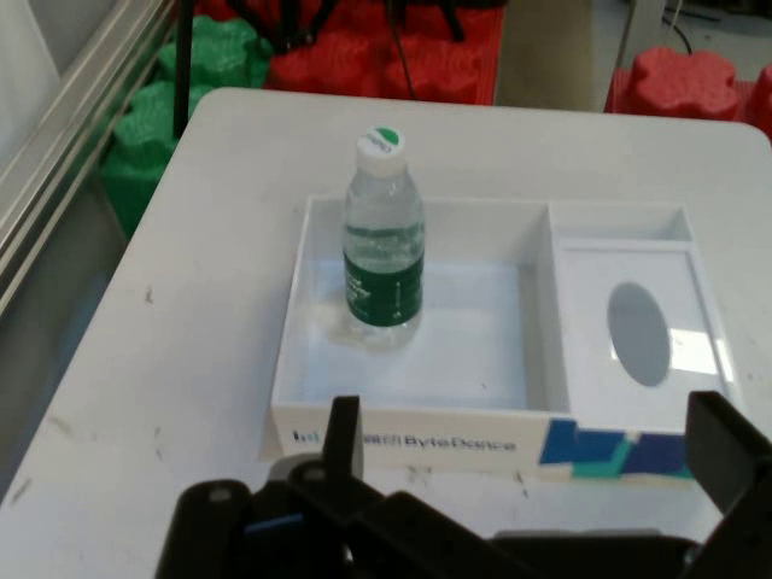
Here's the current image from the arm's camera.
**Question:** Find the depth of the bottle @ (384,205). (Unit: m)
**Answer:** 0.481 metres

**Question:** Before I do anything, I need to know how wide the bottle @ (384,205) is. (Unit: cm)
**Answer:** 5.7 centimetres

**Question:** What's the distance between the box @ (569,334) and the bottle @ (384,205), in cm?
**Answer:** 15.6 centimetres

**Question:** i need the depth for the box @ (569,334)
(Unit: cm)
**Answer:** 50.3 centimetres

